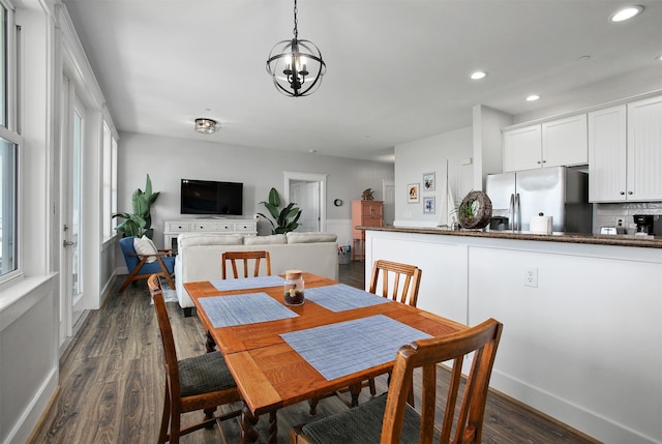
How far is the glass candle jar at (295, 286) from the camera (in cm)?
151.8
